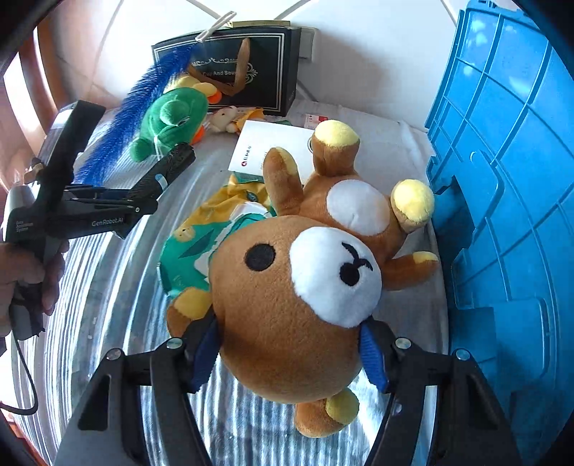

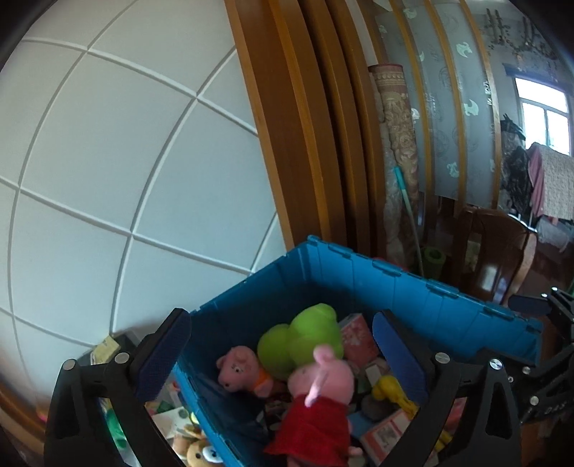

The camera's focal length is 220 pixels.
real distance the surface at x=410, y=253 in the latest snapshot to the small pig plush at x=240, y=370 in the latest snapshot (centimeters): 108.1
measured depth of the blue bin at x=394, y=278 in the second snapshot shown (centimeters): 37.1
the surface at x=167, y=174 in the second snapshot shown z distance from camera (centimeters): 52.1
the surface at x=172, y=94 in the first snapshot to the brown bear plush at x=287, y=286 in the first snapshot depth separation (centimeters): 13.8
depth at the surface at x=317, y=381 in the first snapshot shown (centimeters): 8.8
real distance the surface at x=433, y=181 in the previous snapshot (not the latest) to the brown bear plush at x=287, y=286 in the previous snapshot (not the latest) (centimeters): 20.1
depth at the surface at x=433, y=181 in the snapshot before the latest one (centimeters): 18.9
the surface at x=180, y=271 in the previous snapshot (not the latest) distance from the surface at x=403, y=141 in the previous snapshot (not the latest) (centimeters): 43.6
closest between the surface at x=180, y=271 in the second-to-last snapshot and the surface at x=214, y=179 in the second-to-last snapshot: surface at x=180, y=271 in the second-to-last snapshot
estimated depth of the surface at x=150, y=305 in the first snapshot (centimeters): 18.9
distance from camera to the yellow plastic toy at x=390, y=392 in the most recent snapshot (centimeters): 30.2
